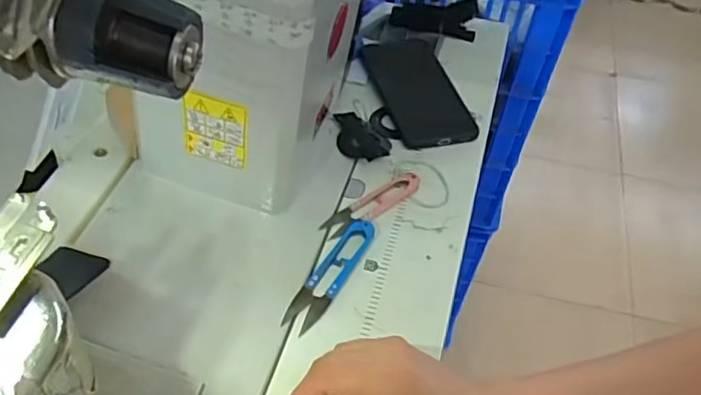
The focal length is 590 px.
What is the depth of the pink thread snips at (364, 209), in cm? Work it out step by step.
Endpoints: (323, 235), (419, 177)
Actual span ≈ 9.6 cm
Apparent span = √((419 − 323)² + (235 − 177)²) = 112 px
Depth = focal length × actual span / apparent span = 590 × 9.6 / 112 = 50.6 cm
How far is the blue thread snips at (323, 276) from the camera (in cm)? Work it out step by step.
Endpoints: (363, 219), (290, 325)
Actual span ≈ 10.1 cm
Apparent span = √((363 − 290)² + (325 − 219)²) = 129 px
Depth = focal length × actual span / apparent span = 590 × 10.1 / 129 = 46.2 cm
